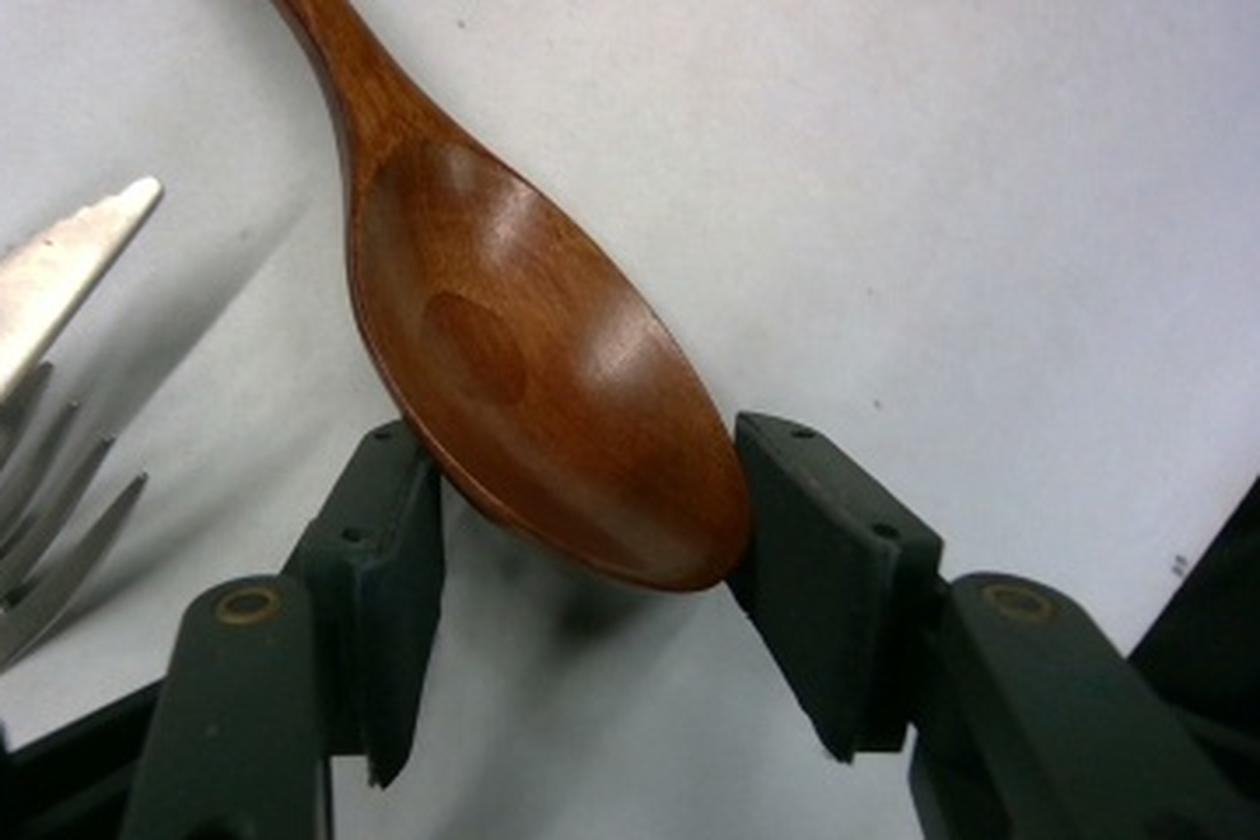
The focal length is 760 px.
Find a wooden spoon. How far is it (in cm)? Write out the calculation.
Location: (540, 376)
Edge pixels: (332, 103), (698, 590)
Span in pixels = √((698 - 332)² + (590 - 103)²) = 609 px
Real span ≈ 6.6 cm
Distance from the camera = focal length × real span / span in pixels = 760 × 6.6 / 609 = 8.2 cm
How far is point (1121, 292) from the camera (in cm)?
11.8
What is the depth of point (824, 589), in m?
0.073
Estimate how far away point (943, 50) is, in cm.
11.7
